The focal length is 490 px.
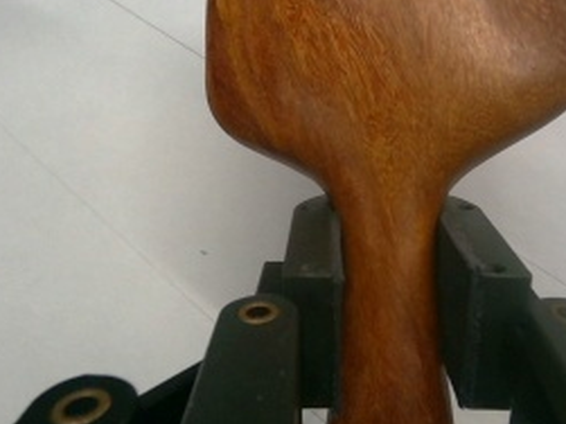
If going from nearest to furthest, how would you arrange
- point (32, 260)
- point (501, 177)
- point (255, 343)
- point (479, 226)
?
point (255, 343), point (479, 226), point (501, 177), point (32, 260)

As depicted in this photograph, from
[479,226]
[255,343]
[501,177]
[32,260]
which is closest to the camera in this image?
[255,343]

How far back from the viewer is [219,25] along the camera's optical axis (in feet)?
0.30

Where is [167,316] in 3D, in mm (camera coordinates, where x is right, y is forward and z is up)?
(-44, 198, -41)

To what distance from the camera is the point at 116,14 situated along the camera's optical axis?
0.29 m

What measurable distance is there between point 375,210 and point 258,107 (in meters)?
0.03

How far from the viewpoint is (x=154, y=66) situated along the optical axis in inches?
10.37

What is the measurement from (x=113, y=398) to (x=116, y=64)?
24.1cm

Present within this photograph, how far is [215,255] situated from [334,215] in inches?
4.93

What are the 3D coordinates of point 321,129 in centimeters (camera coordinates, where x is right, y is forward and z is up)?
(0.7, 8.6, 1.4)

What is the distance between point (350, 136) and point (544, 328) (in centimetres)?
4.3

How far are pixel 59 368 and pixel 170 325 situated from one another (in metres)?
0.04

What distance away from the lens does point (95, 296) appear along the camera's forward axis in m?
0.21

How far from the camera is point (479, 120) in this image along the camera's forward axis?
0.08 m

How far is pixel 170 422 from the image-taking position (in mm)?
68

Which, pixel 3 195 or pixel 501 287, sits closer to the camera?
pixel 501 287

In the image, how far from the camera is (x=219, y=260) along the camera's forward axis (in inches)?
8.05

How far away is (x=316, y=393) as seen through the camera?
2.88 inches

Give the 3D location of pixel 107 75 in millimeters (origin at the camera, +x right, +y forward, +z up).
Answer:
(-91, 267, 71)

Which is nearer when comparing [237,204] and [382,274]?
[382,274]

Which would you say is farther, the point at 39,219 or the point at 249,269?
the point at 39,219

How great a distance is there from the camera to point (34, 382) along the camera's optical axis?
197 millimetres
